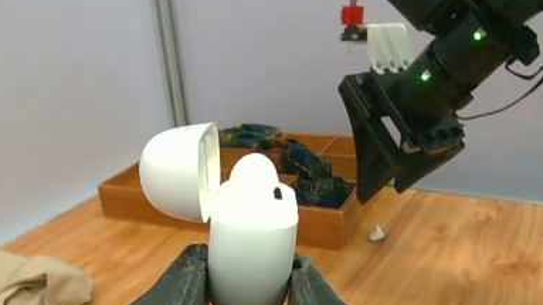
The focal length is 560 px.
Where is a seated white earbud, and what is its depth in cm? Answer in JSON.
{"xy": [253, 210], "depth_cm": 12.1}
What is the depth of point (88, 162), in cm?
87.5
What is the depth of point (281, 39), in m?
0.886
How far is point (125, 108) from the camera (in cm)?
92.9
